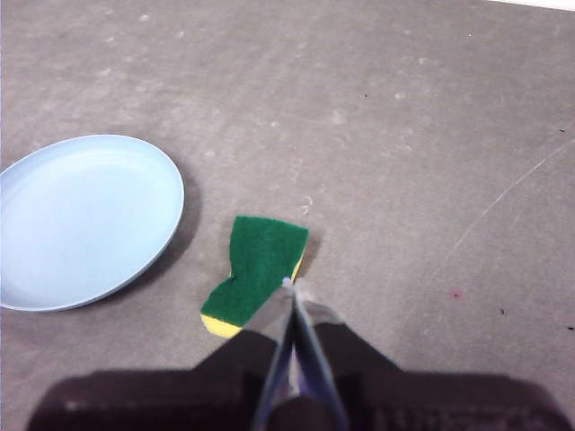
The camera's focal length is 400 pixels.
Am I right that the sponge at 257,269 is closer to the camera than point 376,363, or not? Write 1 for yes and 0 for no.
0
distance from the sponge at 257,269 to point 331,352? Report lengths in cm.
Estimated: 24.3 centimeters.
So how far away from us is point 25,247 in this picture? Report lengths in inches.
The camera is 14.7 inches from point 25,247.
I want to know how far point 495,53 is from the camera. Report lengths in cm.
55.2 centimeters or so.
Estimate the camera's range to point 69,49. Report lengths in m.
Its depth is about 0.575 meters.
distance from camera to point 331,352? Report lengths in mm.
Depth: 86 millimeters.
